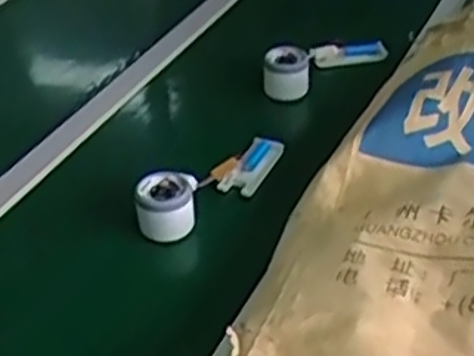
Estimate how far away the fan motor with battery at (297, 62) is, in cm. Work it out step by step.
Endpoints: (263, 63), (386, 57)
Actual size ≈ 16.8 cm
Size in pixels = sqrt((386 - 263)^2 + (63 - 57)^2) = 123 px
Focal length ≈ 850 px
Depth = focal length * actual size / size in pixels = 850 * 16.8 / 123 = 116.1 cm
